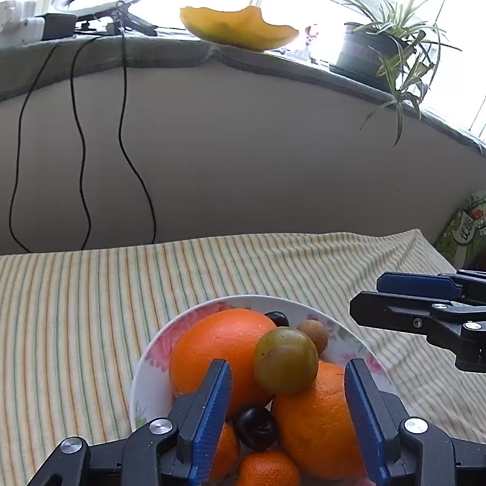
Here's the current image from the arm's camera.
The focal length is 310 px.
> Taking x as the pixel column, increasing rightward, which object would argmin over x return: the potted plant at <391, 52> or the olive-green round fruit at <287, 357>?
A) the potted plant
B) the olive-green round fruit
B
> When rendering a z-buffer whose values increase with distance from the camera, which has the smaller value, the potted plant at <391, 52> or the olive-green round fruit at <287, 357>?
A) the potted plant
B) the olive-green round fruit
B
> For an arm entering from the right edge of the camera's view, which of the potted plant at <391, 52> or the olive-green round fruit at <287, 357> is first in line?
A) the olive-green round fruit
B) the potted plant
B
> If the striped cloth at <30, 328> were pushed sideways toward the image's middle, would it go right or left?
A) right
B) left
A
